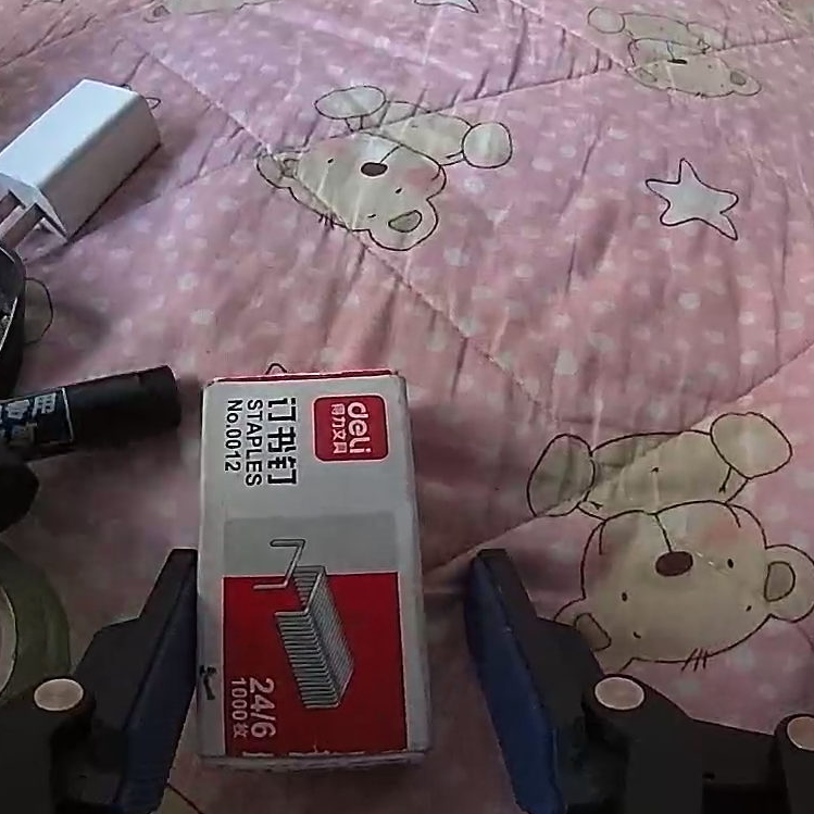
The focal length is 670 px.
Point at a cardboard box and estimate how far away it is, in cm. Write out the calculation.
Location: (310, 541)
Edge pixels: (199, 570), (420, 570)
Size in pixels = 420 - 199 = 221 px
Real size ≈ 3.7 cm
Distance from the camera = focal length · real size / size in pixels = 670 · 3.7 / 221 = 11.2 cm
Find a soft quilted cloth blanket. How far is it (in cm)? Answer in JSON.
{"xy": [719, 257], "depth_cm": 15.3}
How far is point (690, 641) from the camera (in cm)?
10.5
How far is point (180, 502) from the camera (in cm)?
13.2
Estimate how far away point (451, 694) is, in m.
0.11
